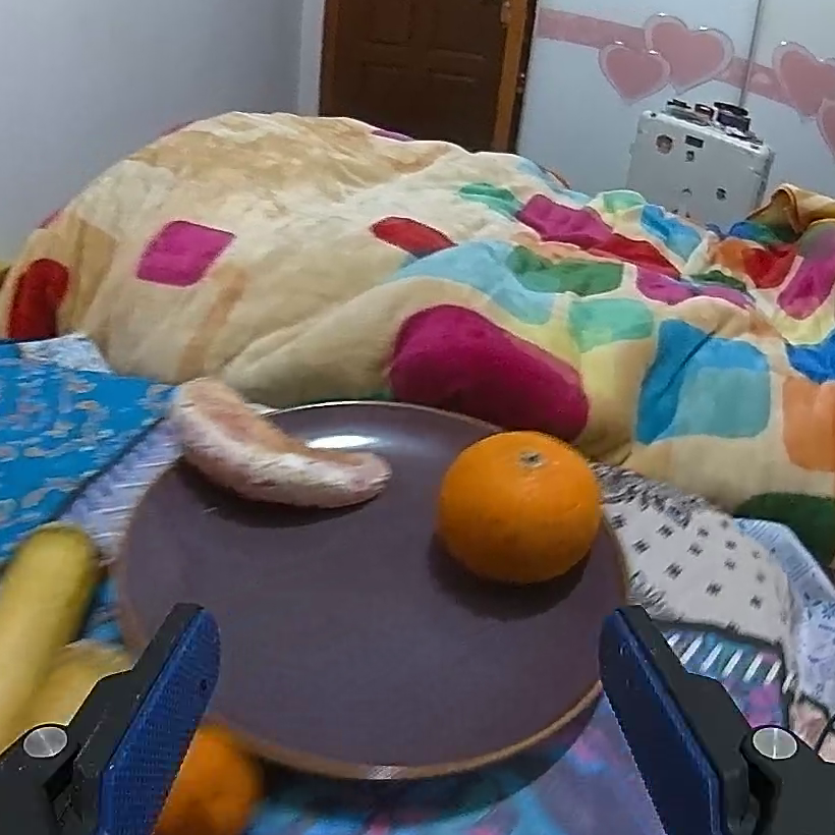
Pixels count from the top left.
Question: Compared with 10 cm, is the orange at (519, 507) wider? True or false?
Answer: False

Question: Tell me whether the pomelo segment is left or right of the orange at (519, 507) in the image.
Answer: Left

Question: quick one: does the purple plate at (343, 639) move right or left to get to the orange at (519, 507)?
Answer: Right

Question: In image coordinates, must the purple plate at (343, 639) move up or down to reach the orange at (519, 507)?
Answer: Up

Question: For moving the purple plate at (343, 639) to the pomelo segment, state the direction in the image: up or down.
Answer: Up

